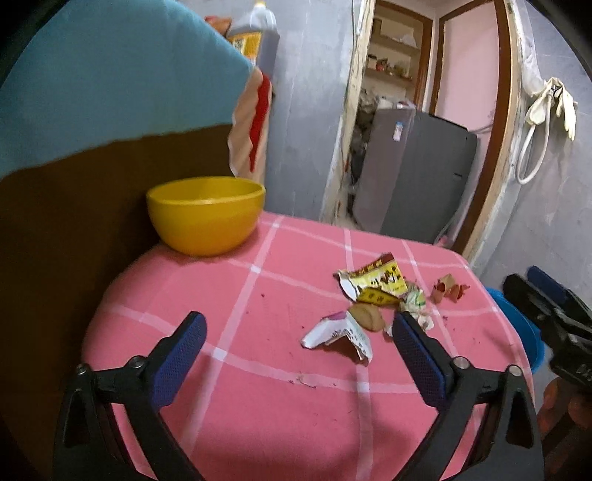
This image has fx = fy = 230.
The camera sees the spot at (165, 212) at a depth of 7.0 inches.
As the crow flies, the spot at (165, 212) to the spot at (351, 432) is 8.8 inches.
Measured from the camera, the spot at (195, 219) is 7.2 inches away.
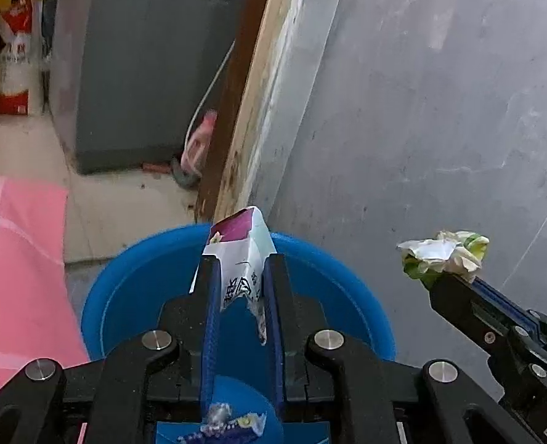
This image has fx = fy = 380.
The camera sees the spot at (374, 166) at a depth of 29.6 inches.
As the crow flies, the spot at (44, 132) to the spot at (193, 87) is 24.5 inches.
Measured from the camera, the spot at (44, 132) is 47.0 inches away.
